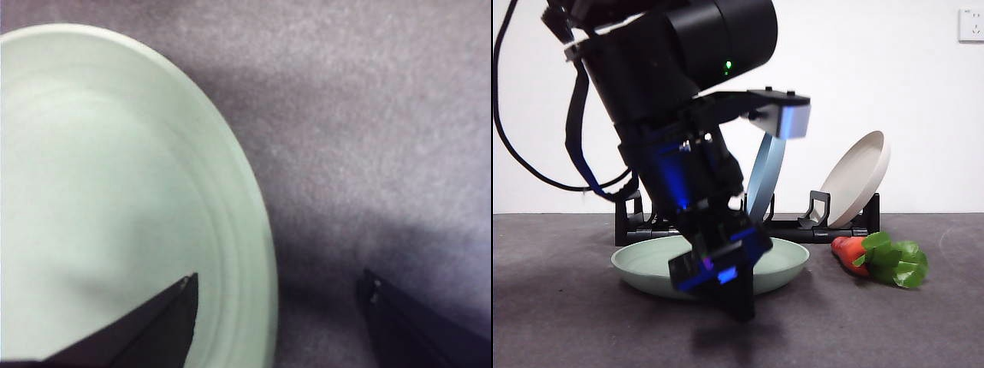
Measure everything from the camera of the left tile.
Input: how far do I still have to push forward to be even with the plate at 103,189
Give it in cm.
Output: ~4.5 cm.
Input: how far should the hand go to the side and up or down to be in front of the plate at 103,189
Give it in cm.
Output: Left by 7.6 cm, then up by 2.0 cm.
